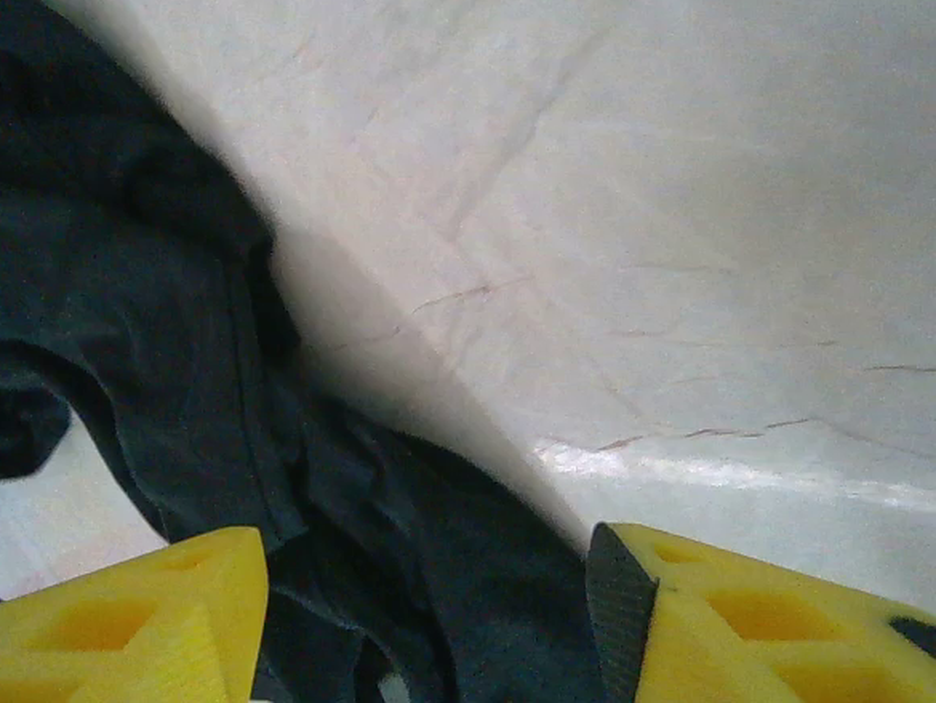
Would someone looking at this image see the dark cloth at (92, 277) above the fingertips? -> Yes.
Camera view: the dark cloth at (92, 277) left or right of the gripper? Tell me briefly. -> My answer: left.
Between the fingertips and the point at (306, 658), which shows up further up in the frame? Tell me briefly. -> The fingertips are further up in the frame.
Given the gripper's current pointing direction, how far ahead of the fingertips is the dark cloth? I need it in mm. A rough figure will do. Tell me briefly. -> 120 mm or so.
